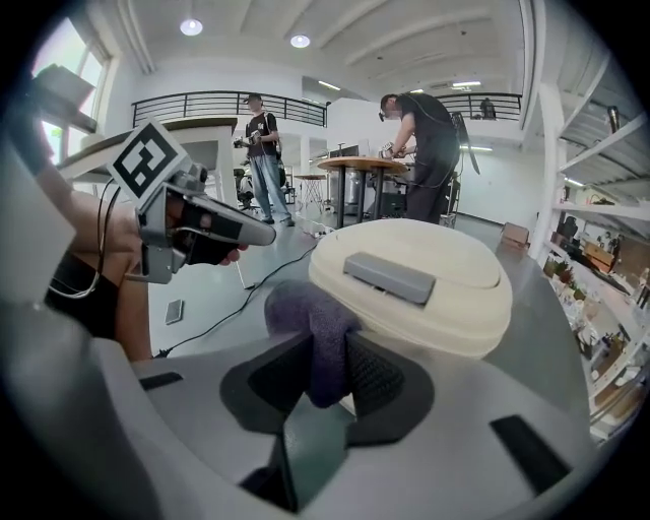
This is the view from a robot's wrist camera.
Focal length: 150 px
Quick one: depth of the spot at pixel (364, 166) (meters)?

Around 1.383 m

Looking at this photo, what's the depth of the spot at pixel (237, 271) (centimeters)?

Around 86.9 cm

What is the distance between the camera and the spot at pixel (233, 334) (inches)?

Around 18.7 in

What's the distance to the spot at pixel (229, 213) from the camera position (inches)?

Around 5.7 in

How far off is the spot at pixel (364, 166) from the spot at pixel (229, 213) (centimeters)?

Around 157.3 cm

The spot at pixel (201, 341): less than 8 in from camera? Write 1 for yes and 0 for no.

0

